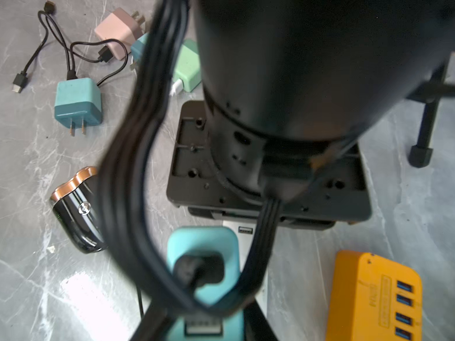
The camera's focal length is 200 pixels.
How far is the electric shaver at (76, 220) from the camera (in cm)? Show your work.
Physical span ~ 6.2 cm
Edges: (71, 178), (81, 251)
Span in pixels = sqrt((81 - 71)**2 + (251 - 178)**2) = 74 px
Depth = focal length * physical span / span in pixels = 200 * 6.2 / 74 = 16.8 cm
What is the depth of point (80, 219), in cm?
17.1
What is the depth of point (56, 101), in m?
0.214
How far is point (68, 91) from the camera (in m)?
0.218
